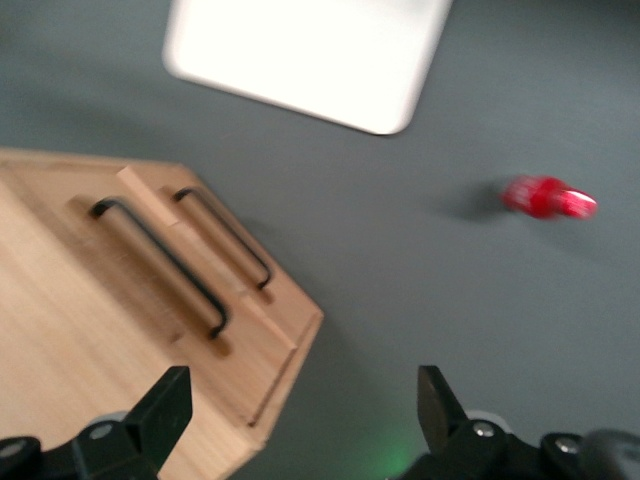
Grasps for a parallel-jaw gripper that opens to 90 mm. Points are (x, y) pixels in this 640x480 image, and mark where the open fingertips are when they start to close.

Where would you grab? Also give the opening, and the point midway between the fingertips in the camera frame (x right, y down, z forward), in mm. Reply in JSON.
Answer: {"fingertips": [[545, 223], [587, 179]], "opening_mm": 66, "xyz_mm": [281, -45, 444]}

